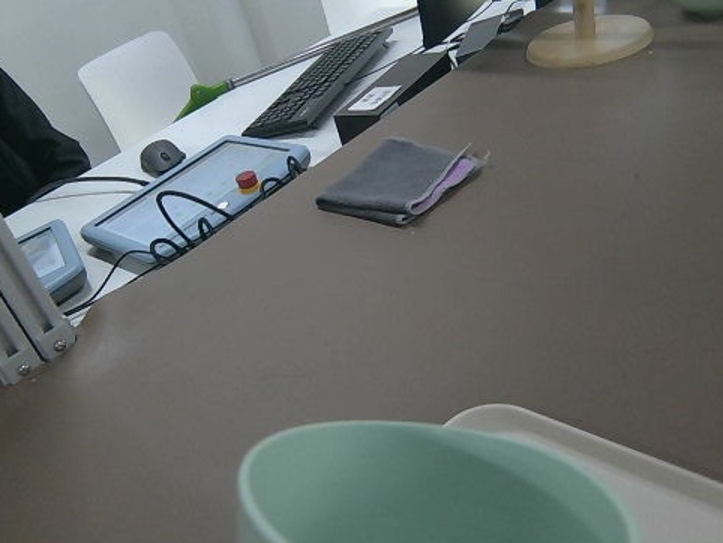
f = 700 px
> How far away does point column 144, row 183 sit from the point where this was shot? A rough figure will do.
113 cm
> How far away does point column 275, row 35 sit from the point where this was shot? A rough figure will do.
253 cm
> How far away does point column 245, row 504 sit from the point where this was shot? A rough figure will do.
13 cm
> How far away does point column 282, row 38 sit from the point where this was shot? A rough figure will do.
251 cm
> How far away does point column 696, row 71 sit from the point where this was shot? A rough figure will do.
73 cm
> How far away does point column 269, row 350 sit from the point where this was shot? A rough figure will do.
52 cm
